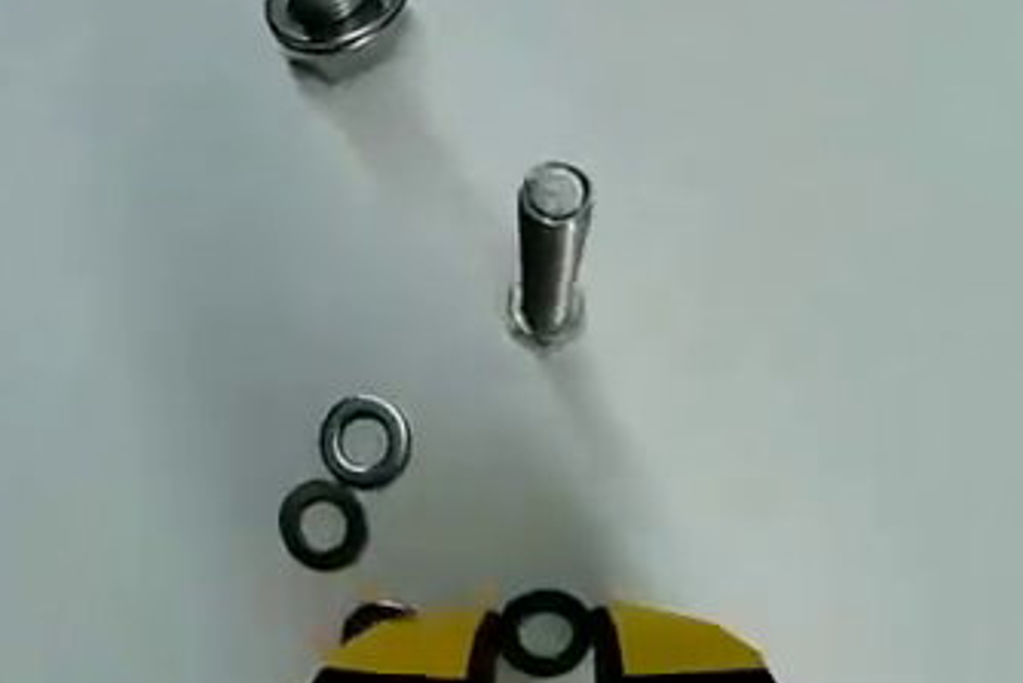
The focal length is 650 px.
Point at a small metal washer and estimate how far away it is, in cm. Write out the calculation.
Location: (362, 408)
Opposite edges: (364, 396), (364, 488)
Span in pixels = 488 - 396 = 92 px
Actual span ≈ 1.9 cm
Distance = focal length * actual span / span in pixels = 650 * 1.9 / 92 = 13.4 cm
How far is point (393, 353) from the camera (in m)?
0.135
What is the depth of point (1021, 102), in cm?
15.1
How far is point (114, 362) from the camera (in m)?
0.135
